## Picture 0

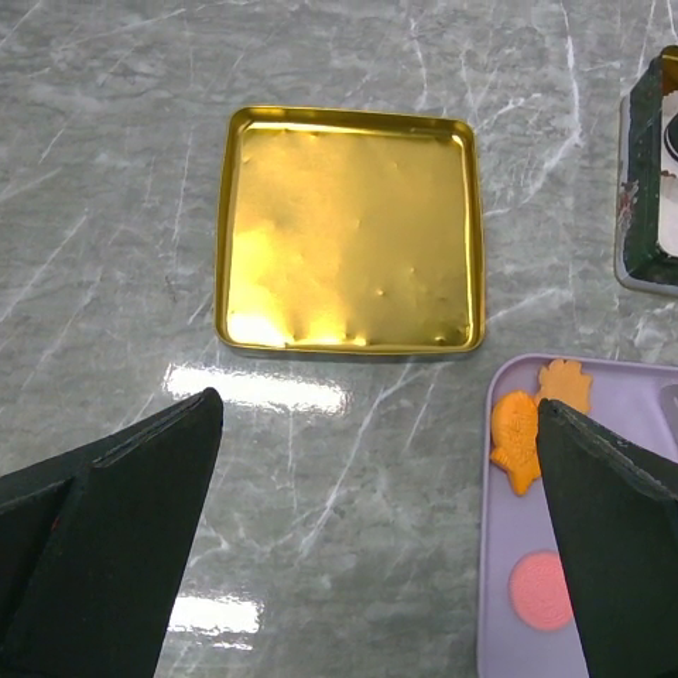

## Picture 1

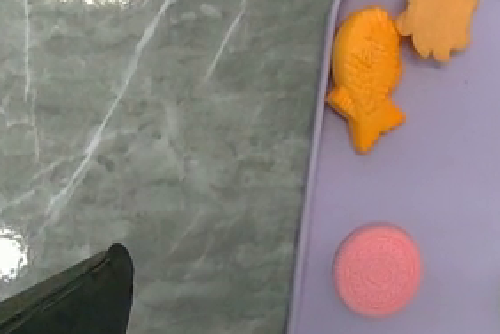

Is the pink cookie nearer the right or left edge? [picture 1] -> right
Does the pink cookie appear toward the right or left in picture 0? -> right
